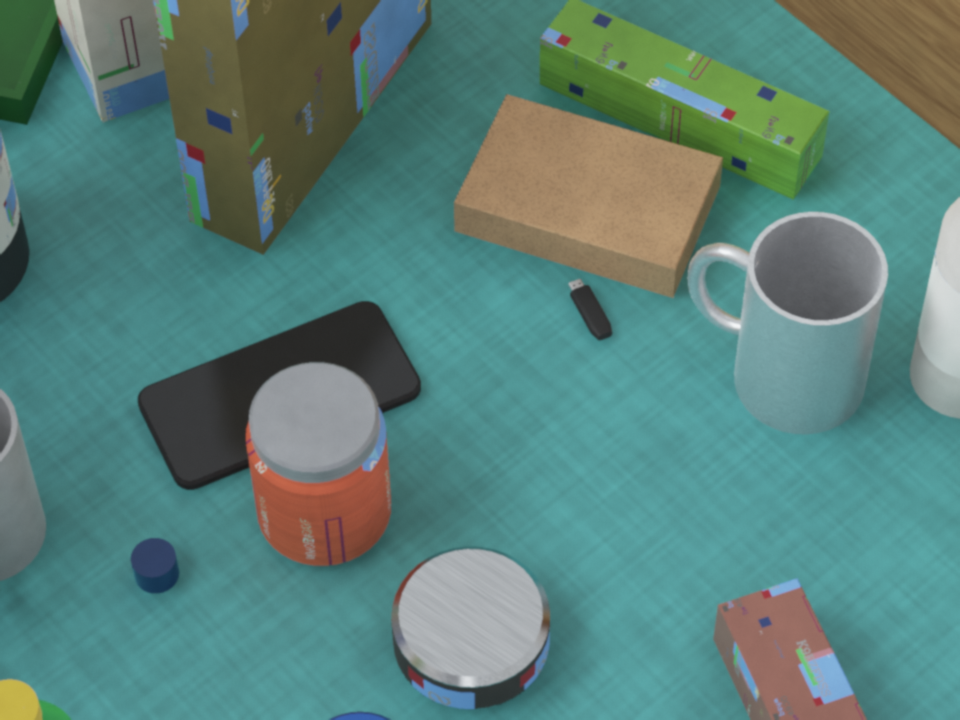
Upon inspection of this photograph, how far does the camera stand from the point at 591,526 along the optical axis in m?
1.514

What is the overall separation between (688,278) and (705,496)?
0.407ft

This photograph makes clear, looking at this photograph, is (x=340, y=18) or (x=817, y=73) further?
(x=817, y=73)

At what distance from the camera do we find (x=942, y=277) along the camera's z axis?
1.466 metres

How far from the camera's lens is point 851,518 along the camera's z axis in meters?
1.516

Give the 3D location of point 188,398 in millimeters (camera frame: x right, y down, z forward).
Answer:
(-167, 22, 1554)

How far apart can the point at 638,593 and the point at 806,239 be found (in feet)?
0.718

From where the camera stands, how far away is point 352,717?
1.292m

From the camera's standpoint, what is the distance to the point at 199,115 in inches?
60.36

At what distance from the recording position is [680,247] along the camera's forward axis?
5.194ft

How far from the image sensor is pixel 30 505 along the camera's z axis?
4.835 ft

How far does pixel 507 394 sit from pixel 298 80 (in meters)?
0.217

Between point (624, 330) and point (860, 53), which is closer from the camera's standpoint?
point (624, 330)

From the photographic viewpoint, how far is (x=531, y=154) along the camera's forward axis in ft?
5.322

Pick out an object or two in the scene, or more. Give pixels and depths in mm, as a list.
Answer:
- phone (227, 384): 1559 mm
- mug (787, 349): 1481 mm

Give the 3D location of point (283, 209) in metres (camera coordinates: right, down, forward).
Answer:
(-0.117, -0.090, 1.618)

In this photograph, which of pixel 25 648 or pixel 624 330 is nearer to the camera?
pixel 25 648

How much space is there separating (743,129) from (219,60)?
1.079 ft
